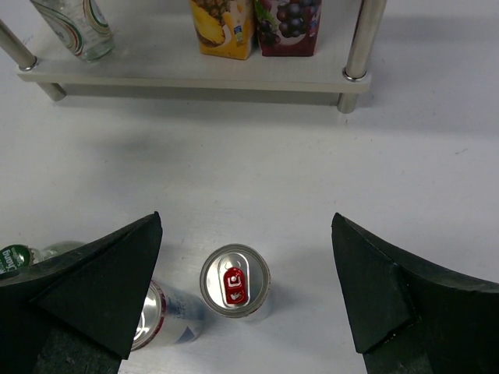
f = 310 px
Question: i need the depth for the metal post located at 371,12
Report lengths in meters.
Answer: The depth is 0.300 meters.

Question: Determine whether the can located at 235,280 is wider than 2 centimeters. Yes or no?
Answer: yes

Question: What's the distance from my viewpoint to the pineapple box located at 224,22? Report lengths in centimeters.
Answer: Close to 35.6 centimeters.

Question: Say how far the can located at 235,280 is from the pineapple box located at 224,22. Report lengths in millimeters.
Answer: My estimate is 292 millimeters.

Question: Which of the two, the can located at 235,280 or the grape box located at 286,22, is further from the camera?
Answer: The grape box lies farther out.

